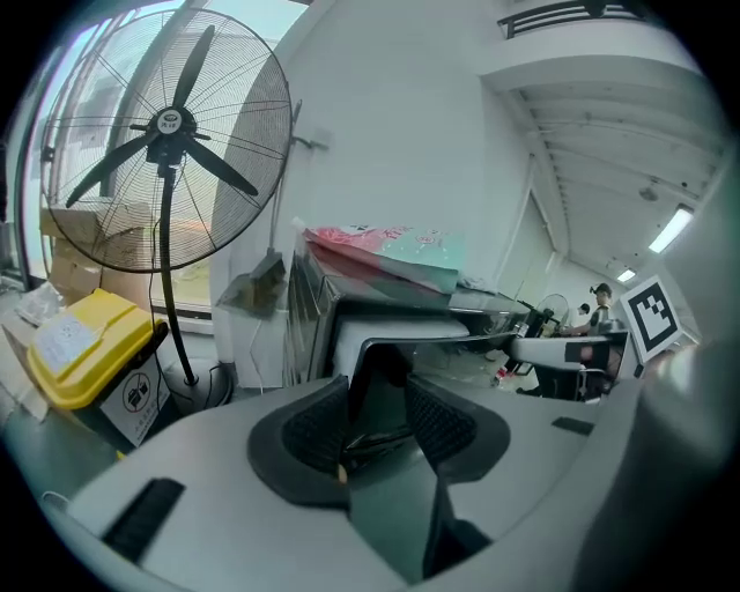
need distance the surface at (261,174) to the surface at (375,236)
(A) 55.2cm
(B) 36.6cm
A
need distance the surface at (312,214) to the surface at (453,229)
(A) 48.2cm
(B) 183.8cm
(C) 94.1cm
C
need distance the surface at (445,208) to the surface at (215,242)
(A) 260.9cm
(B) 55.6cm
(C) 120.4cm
C
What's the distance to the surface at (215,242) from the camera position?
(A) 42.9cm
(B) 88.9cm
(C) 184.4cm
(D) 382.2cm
A
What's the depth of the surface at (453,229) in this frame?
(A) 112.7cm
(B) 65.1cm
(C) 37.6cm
A
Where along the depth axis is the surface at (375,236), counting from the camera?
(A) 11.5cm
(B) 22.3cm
B
